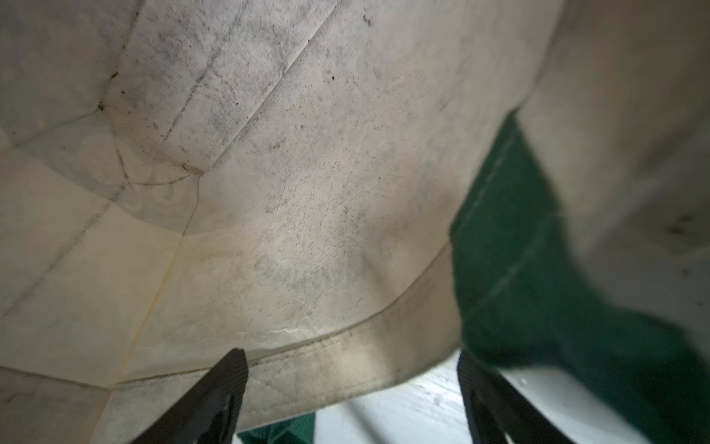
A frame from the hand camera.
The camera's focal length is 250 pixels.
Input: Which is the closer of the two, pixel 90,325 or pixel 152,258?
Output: pixel 90,325
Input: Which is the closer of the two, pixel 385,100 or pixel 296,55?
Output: pixel 385,100
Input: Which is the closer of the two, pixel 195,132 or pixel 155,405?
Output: pixel 155,405
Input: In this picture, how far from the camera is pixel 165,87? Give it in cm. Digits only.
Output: 23.4
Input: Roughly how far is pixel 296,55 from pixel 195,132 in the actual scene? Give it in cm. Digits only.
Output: 13.7
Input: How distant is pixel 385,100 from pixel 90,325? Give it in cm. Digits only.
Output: 21.4
